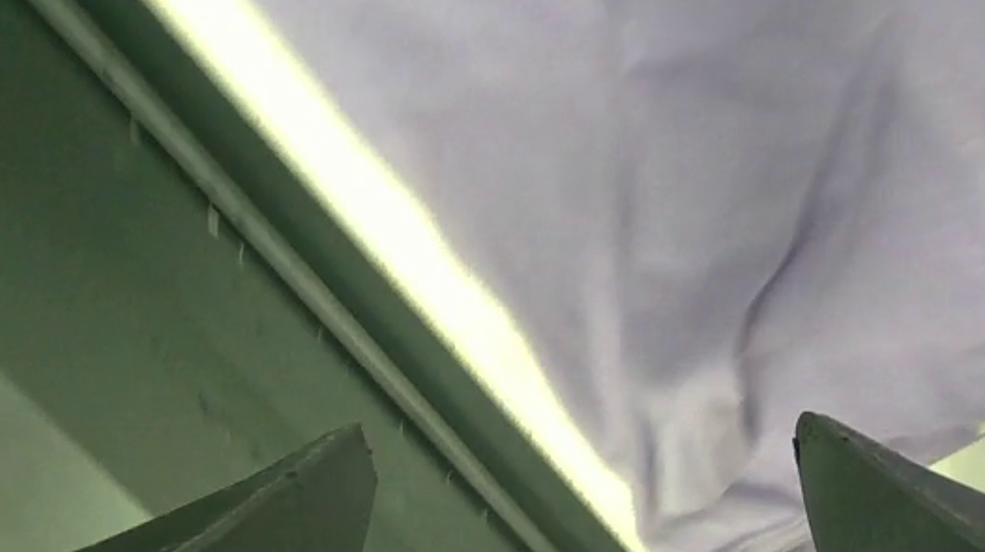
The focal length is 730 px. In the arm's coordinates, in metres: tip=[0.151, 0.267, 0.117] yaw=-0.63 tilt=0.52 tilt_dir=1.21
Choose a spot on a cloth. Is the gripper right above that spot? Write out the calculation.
Cloth: at (774, 154)
Spot straight below the gripper: (634, 281)
Gap right in the picture ≈ 0.043 m
Gap up in the picture ≈ 0.043 m
Picture right, in the arm's axes = (cos(yaw), sin(yaw)) = (cos(-0.63), sin(-0.63)) = (0.808, -0.589)
Picture up, in the arm's axes = (-sin(yaw), cos(yaw)) = (0.589, 0.808)
Move = gap right × picture right + gap up × picture up = 0.043 × (0.808, -0.589) + 0.043 × (0.589, 0.808) = (0.060, 0.009) m
New position = tip + move = (0.151, 0.267) + (0.060, 0.009) = (0.211, 0.276) m
Length of the move = √(0.060² + 0.009²) = 0.061 m
Lined up (within 0.02 m)? 0.061 ≥ 0.02, so no
